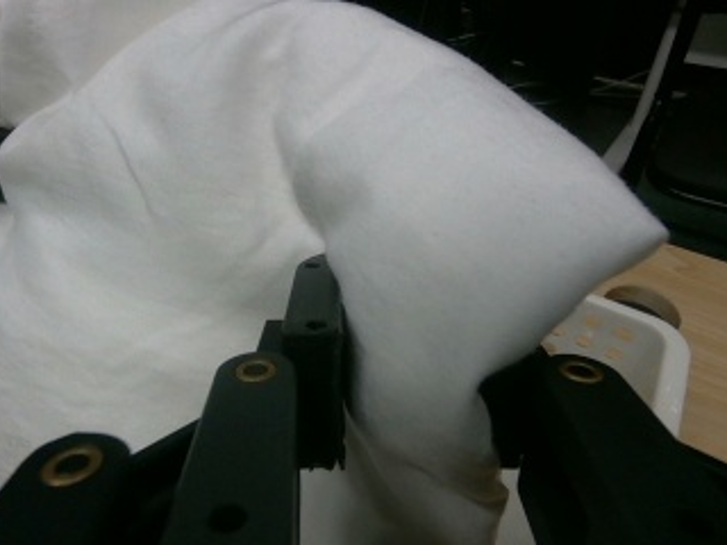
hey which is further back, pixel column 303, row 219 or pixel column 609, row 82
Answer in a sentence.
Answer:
Checking pixel column 303, row 219 against pixel column 609, row 82, the farther from the camera turns out to be pixel column 609, row 82.
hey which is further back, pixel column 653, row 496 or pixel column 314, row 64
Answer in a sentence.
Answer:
Checking pixel column 653, row 496 against pixel column 314, row 64, the farther from the camera turns out to be pixel column 314, row 64.
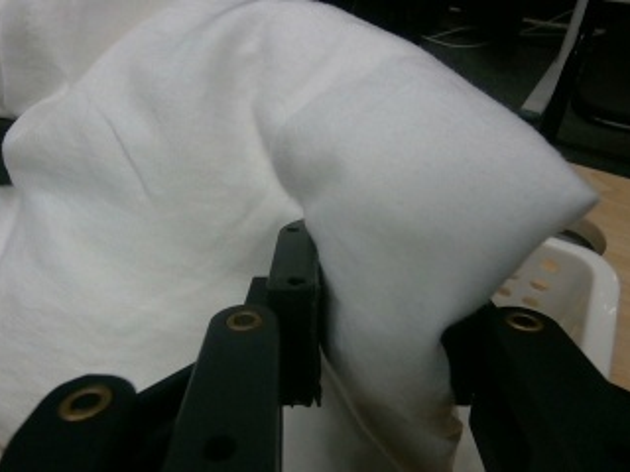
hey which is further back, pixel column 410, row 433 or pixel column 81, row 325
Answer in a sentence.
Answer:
Checking pixel column 410, row 433 against pixel column 81, row 325, the farther from the camera turns out to be pixel column 81, row 325.
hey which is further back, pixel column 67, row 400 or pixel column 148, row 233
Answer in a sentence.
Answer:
Checking pixel column 67, row 400 against pixel column 148, row 233, the farther from the camera turns out to be pixel column 148, row 233.
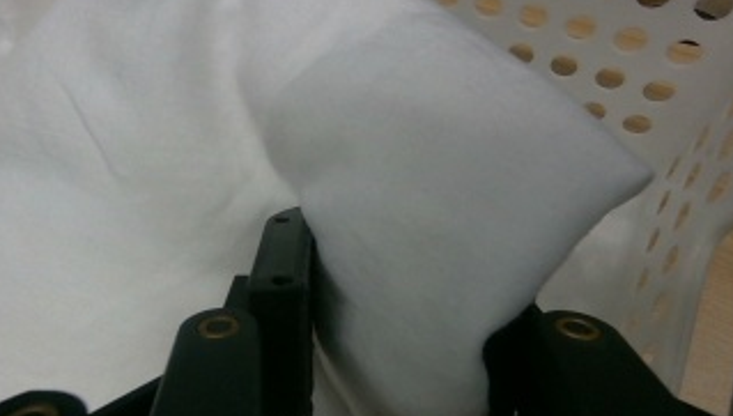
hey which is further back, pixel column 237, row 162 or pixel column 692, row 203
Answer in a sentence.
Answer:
Checking pixel column 237, row 162 against pixel column 692, row 203, the farther from the camera turns out to be pixel column 692, row 203.
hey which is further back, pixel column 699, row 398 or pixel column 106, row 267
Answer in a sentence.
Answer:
Checking pixel column 699, row 398 against pixel column 106, row 267, the farther from the camera turns out to be pixel column 699, row 398.
